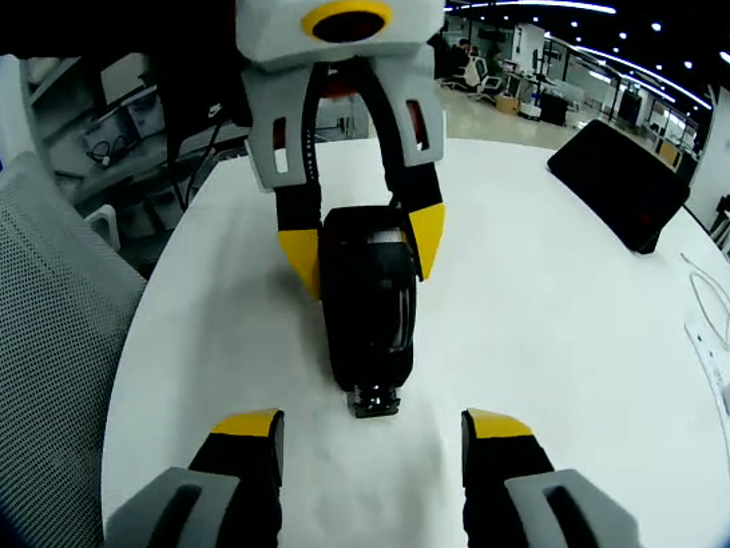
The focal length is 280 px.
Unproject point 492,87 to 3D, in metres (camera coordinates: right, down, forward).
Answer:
(2.055, -3.016, 3.513)

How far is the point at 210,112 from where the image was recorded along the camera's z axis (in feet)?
2.551

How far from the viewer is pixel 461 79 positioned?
3.797 m

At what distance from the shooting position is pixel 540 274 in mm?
223

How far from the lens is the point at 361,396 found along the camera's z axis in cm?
14.2

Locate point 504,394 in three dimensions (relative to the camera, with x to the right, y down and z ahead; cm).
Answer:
(8.8, 7.6, 15.2)

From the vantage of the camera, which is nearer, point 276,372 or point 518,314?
point 276,372

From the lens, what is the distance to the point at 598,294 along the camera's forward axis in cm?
20.5

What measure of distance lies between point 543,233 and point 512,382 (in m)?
0.188

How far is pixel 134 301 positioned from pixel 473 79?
16.597 ft

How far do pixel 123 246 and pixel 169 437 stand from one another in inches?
67.40

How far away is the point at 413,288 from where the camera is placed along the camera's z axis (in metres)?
0.125

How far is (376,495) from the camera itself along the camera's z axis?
115 millimetres

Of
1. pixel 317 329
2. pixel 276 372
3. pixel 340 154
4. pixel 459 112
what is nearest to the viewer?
pixel 276 372

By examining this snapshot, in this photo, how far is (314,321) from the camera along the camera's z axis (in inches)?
7.68

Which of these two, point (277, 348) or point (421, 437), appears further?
point (277, 348)

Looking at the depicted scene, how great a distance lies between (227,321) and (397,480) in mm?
159

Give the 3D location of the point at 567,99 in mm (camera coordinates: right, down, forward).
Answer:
(3334, -2899, 3106)

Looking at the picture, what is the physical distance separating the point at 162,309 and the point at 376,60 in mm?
243

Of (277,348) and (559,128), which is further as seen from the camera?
(559,128)

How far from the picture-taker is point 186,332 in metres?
0.186

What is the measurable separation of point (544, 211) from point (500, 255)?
0.129 metres

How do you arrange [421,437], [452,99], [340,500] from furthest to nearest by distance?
[452,99] → [421,437] → [340,500]
